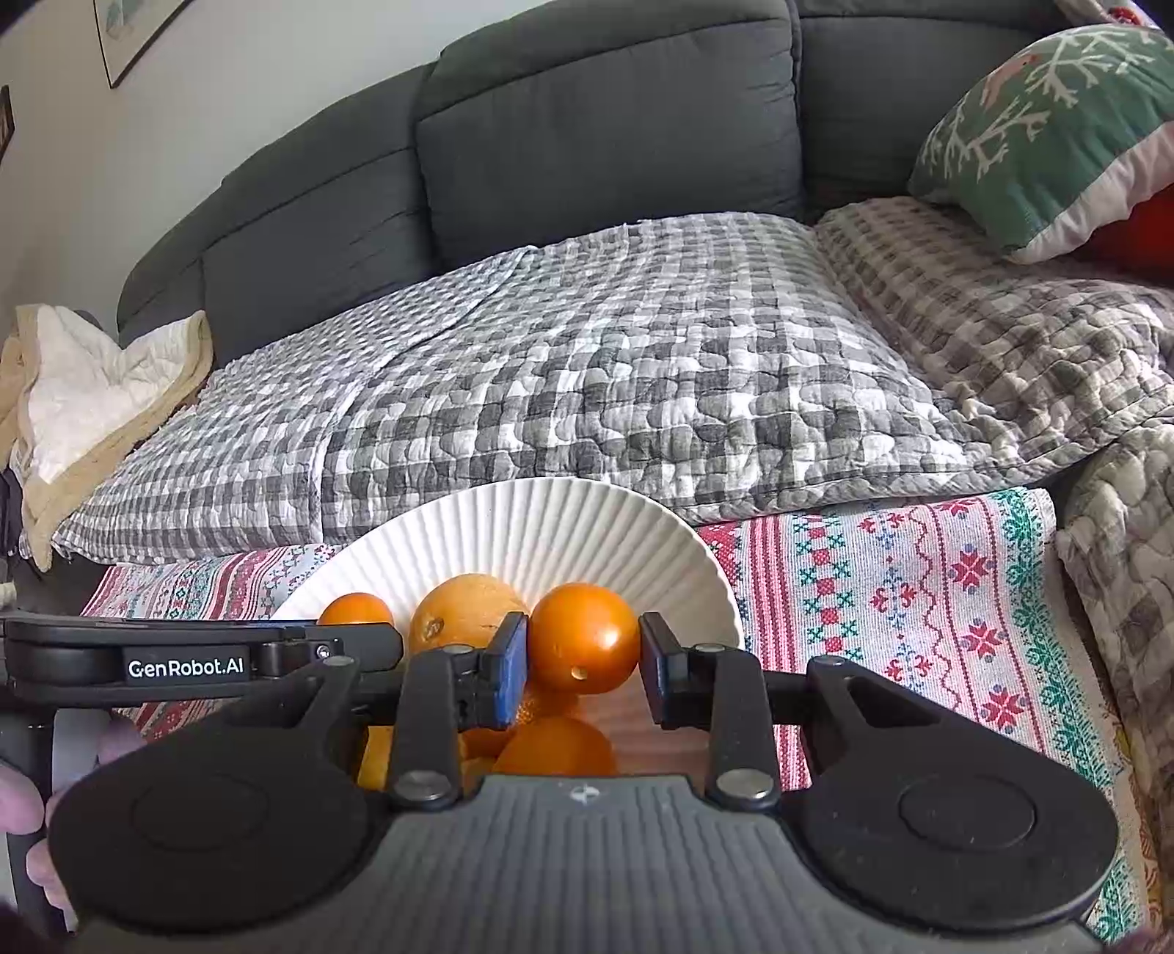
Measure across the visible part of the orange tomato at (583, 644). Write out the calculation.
Actual size ≈ 2.8 cm
Opposite edges: (580, 692), (588, 584)
Apparent size = √((588 - 580)² + (692 - 584)²) = 108 px
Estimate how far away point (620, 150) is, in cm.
58.7
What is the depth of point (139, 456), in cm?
61.6
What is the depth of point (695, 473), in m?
0.235
